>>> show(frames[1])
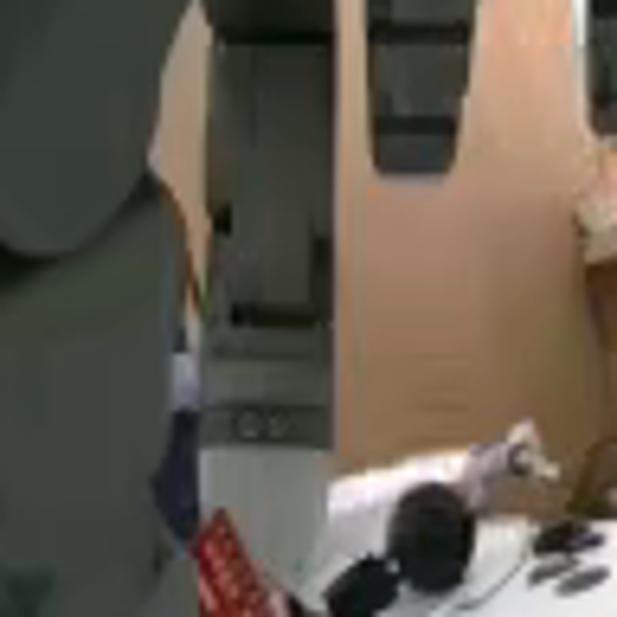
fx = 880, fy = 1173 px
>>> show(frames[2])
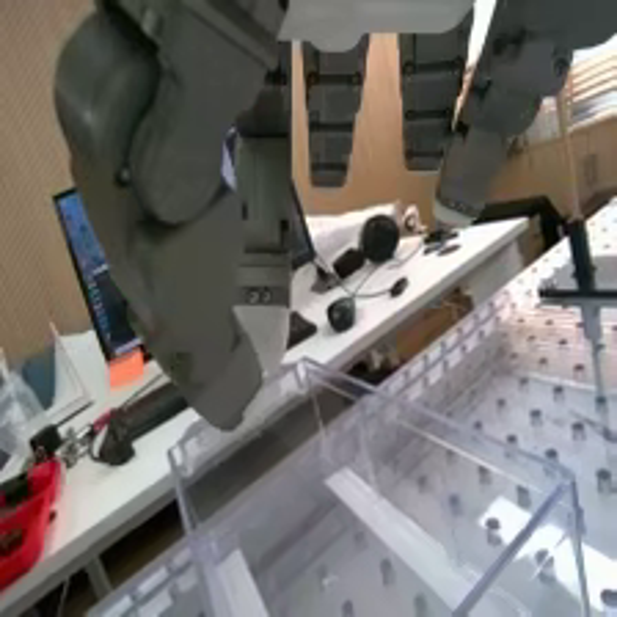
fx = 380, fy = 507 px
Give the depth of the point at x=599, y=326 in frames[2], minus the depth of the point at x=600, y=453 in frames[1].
-10.7 feet

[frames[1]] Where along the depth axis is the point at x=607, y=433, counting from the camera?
11.8 feet

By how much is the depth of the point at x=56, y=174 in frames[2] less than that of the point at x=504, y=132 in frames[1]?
4.6 feet

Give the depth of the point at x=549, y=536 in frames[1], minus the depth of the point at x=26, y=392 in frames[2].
0.7 feet

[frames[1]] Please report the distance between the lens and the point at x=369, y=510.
3.8 feet

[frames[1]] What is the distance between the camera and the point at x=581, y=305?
11.9 feet

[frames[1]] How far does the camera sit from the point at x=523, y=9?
12.1 feet

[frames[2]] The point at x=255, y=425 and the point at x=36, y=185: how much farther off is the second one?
6.0 feet

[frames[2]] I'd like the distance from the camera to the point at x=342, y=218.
3.8 feet

